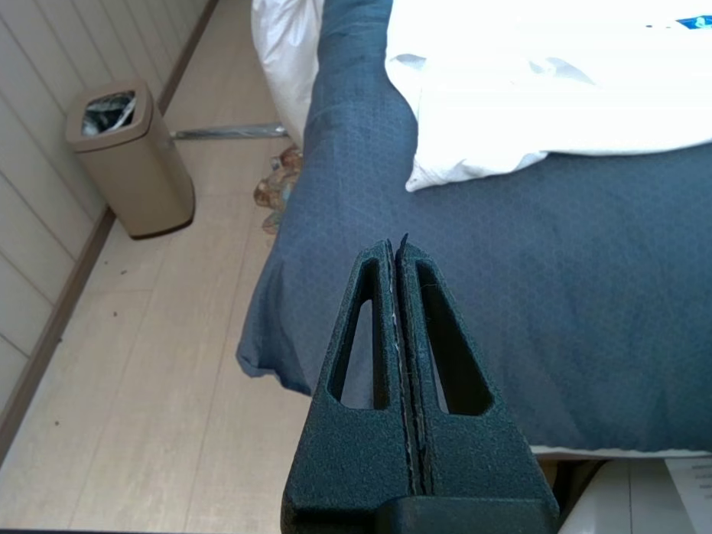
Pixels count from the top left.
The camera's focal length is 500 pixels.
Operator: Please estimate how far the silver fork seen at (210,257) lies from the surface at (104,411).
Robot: I can't see the silver fork here.
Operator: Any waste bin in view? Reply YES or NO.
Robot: YES
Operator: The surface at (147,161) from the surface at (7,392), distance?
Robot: 63.1 cm
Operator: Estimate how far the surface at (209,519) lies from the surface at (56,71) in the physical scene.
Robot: 114.5 cm
